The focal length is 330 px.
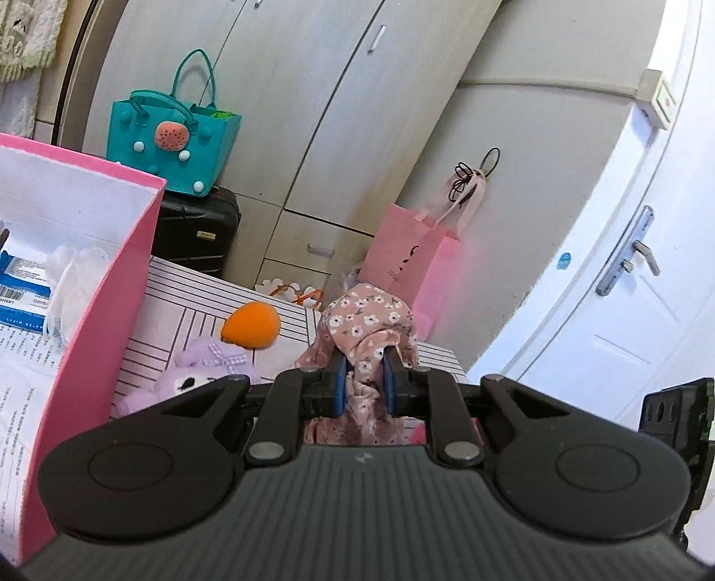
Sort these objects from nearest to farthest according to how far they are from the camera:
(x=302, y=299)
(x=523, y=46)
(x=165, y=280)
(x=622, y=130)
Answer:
(x=165, y=280)
(x=622, y=130)
(x=523, y=46)
(x=302, y=299)

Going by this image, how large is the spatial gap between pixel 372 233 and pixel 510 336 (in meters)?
0.671

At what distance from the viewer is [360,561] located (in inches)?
1.34

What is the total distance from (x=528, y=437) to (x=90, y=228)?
315 mm

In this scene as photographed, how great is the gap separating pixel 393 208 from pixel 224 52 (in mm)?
652

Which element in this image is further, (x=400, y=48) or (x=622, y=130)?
(x=400, y=48)

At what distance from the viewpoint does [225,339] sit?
0.272 metres

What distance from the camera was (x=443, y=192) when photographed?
2.670 ft

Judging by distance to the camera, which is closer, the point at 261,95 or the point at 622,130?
the point at 622,130

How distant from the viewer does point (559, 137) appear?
554 mm

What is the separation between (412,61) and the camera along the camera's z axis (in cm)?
84.8

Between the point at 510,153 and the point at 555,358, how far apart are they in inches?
19.02

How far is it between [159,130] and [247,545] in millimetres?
773

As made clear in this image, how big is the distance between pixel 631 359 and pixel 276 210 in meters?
1.213

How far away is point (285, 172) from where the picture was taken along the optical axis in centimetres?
94.8

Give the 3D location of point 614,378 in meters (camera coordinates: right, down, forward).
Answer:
(0.780, 0.314, 0.775)

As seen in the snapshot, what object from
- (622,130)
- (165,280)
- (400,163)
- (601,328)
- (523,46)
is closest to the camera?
(165,280)

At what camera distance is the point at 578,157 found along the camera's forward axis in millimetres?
500

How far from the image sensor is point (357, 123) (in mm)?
925

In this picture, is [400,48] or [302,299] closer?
[400,48]

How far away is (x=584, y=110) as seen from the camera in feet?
1.620

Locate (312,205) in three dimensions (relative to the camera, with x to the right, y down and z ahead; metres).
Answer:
(-0.156, -0.225, 1.035)

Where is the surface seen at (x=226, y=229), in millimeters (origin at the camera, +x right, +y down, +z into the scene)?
(-335, -118, 777)
